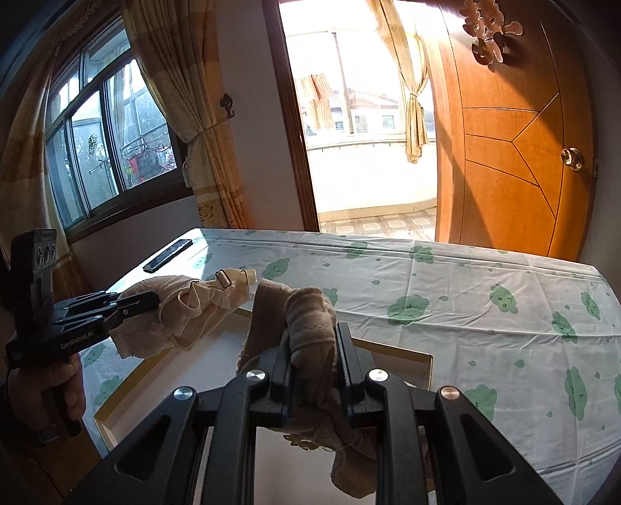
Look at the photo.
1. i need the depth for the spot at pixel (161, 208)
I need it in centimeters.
109.3
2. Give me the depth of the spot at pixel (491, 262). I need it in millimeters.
336
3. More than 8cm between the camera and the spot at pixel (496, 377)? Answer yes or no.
Yes.
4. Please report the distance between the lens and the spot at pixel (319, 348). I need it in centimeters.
8.9
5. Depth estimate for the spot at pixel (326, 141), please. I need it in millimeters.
2348
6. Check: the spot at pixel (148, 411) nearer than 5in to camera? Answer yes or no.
No.
